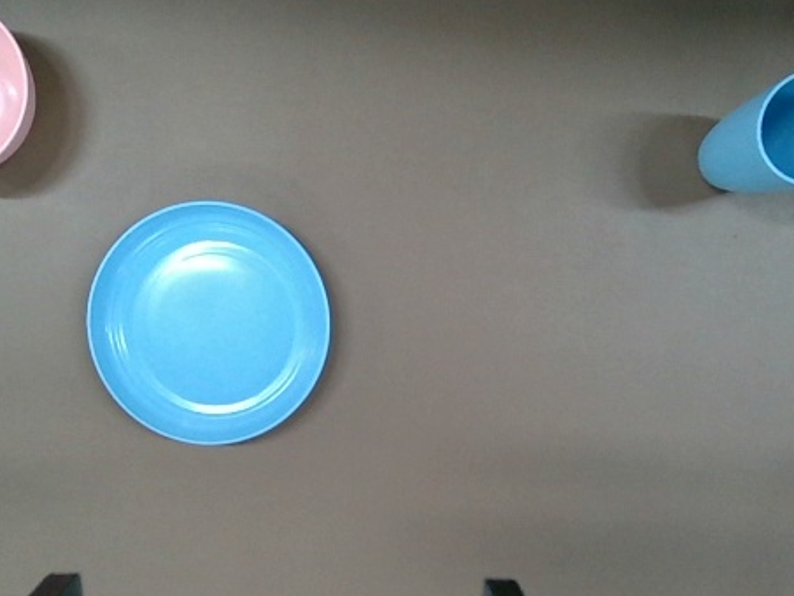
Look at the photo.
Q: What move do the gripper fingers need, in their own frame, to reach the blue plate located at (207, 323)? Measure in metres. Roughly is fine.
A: left 0.09 m / up 0.03 m / forward 0.41 m
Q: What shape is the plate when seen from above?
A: Round
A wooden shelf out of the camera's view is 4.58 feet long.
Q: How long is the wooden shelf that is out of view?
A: 4.58 feet
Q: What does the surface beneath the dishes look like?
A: Plain, flat and greyish-brown
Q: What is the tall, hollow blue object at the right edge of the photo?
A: A cup
